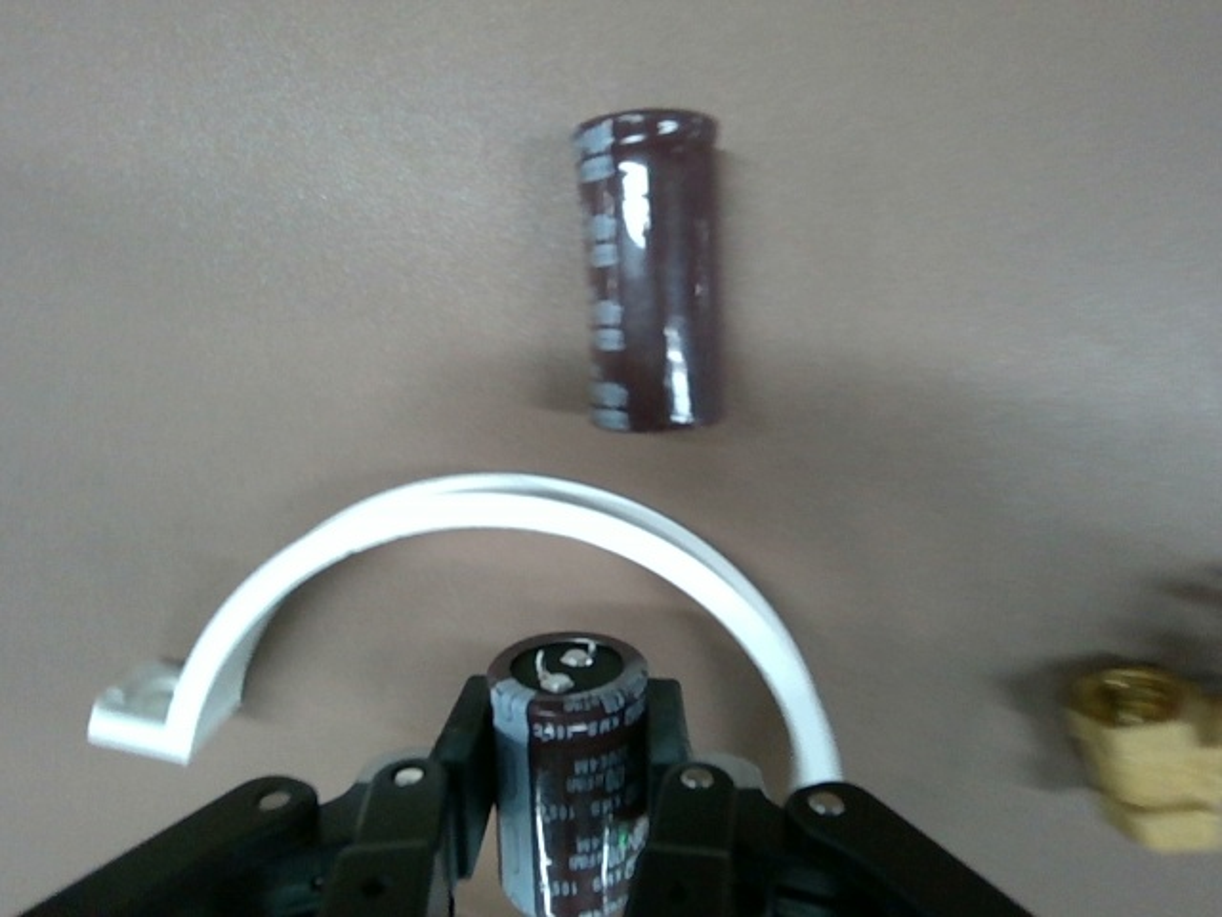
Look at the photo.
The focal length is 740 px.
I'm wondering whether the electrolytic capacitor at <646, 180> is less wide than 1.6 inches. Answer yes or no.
yes
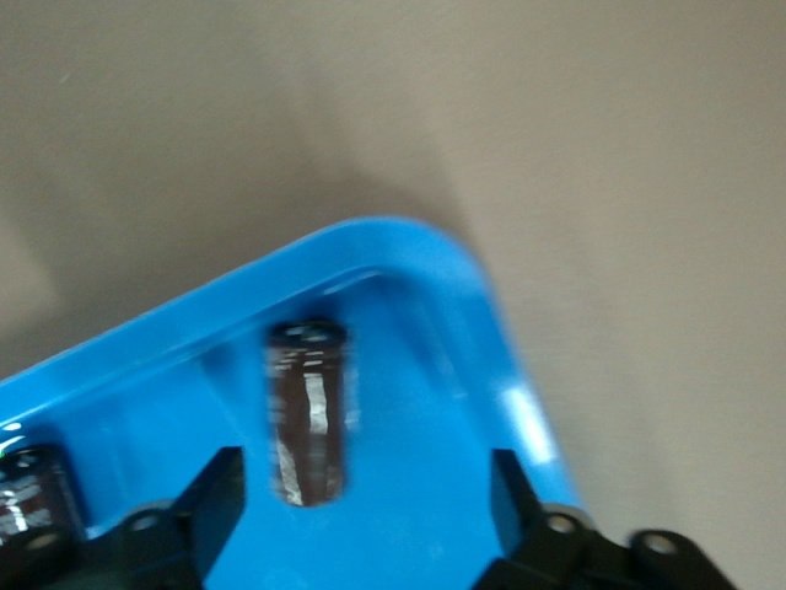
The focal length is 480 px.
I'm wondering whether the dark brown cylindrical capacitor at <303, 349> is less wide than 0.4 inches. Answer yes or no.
no
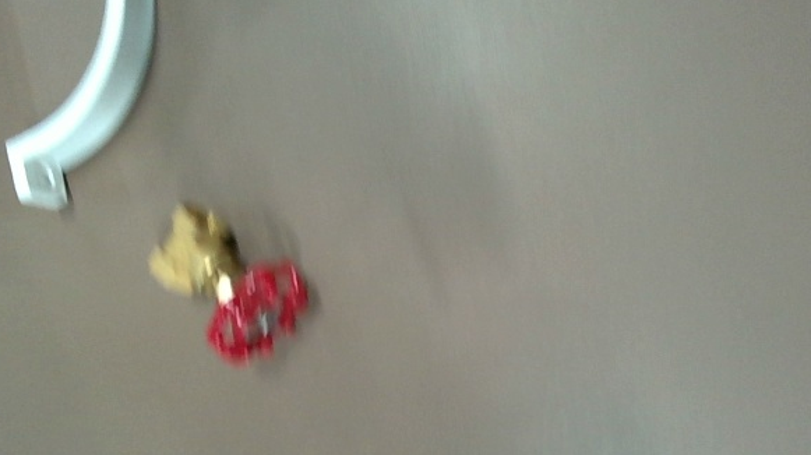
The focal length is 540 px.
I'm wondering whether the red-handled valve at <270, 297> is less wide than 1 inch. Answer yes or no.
no
